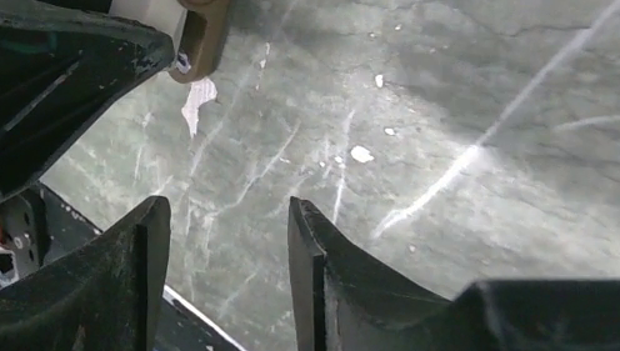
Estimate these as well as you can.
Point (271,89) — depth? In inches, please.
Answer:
8.3 in or so.
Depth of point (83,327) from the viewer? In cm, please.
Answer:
Close to 7.2 cm.
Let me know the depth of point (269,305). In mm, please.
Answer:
Depth: 261 mm.
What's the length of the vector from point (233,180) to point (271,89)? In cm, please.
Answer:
About 5.3 cm, straight-line.
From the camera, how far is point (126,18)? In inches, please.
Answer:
The depth is 6.8 in.
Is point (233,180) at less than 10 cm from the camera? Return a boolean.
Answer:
false
